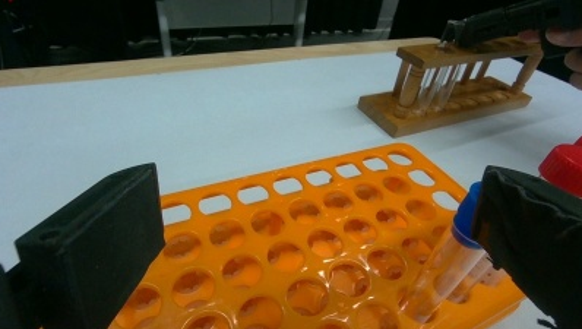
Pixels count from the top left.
From point (382, 209) to the orange tube rack at (299, 244) it is 5.9 cm.
The range from the camera to the orange tube rack at (299, 244) is 16.1 cm.
From where the picture was taken, point (382, 209) is about 18.9 cm away.
In this image, the depth of point (398, 28) is roughly 156.2 cm.
Comparing point (521, 44) with point (266, 222), the object at greater depth is point (521, 44).
Comparing point (182, 88) with point (117, 70), the object at greater depth is point (117, 70).
